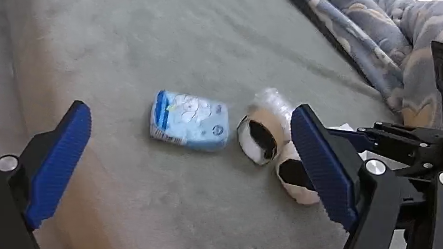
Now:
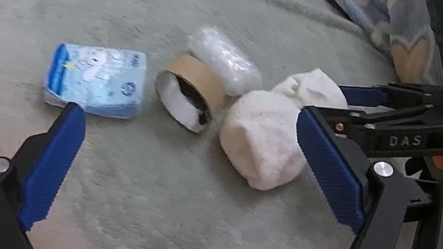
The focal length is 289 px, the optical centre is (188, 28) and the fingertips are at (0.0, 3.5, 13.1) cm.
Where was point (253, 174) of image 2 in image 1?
[302, 193]
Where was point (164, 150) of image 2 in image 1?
[239, 177]
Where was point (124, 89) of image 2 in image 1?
[214, 130]
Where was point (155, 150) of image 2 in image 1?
[233, 177]
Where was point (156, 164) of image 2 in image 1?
[234, 186]
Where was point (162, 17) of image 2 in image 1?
[231, 75]
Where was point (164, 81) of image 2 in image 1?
[242, 126]
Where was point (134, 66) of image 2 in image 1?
[218, 114]
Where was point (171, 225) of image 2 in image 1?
[245, 229]
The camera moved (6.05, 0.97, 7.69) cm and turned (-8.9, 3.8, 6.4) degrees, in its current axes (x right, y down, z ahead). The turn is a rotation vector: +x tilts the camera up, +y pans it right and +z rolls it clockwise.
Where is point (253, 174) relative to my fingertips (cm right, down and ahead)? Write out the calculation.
In image 1: (302, 193)
Lens distortion: too large to triangulate
Estimated depth: about 16.0 cm
Right of the camera: about 4.0 cm
Down from the camera: about 9.1 cm
Offset = (right, down, depth) - fingertips = (4.0, 9.1, 16.0) - (0.0, 3.5, 13.1) = (4.0, 5.6, 2.9) cm
Between the fingers? no
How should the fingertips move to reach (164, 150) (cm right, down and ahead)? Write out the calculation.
In image 1: (239, 177)
Lens distortion: too large to triangulate
Estimated depth: about 18.6 cm
Right of the camera: about -1.7 cm
Down from the camera: about 8.4 cm
Offset = (right, down, depth) - fingertips = (-1.7, 8.4, 18.6) - (0.0, 3.5, 13.1) = (-1.7, 4.9, 5.5) cm
Between the fingers? no
